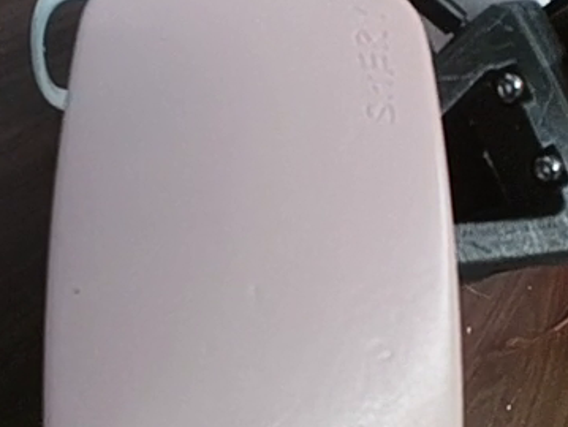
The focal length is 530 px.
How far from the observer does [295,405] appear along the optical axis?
0.073m

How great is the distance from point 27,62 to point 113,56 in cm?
31.8

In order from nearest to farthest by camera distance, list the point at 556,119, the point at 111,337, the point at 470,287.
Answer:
the point at 111,337 → the point at 556,119 → the point at 470,287

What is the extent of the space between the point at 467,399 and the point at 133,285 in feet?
0.856

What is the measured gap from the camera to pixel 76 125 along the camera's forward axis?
8.1cm

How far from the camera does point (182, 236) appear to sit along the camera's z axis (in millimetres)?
78

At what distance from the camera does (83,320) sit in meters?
0.073

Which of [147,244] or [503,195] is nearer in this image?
[147,244]

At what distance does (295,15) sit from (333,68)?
13 millimetres

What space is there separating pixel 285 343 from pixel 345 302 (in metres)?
0.011

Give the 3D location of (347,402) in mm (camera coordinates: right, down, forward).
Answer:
(9, 28, 74)

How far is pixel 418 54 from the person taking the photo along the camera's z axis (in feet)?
0.308

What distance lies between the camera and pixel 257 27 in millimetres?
91

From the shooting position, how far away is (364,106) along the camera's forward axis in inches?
3.49

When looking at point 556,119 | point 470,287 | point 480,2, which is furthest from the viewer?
point 470,287

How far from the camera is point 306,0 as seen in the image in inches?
3.71

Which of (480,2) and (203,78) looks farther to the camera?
(480,2)

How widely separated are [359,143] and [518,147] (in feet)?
0.175

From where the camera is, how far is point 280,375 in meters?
0.074

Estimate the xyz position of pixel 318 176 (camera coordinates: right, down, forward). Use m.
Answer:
(0.005, -0.006, 0.084)

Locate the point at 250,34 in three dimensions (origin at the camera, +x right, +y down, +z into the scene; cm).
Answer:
(-0.6, -3.2, 9.0)

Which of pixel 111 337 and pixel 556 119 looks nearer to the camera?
pixel 111 337

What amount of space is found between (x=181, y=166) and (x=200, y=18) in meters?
0.029
